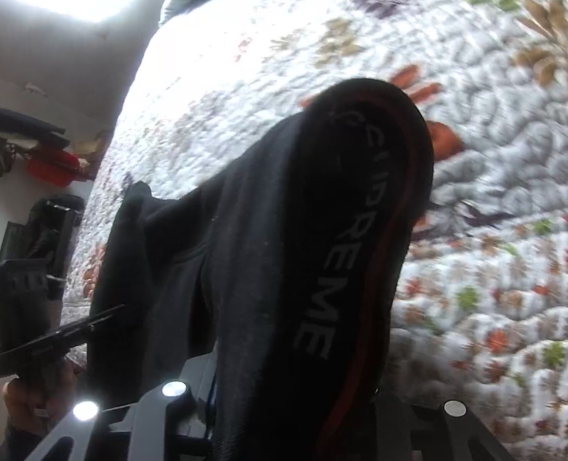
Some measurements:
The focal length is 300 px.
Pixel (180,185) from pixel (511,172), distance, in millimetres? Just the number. 378
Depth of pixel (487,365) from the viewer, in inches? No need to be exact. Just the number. 4
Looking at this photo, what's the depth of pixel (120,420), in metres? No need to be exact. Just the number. 0.07
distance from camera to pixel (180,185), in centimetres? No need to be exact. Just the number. 39
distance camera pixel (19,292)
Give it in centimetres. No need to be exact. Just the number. 21
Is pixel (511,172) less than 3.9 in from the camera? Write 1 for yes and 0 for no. 0
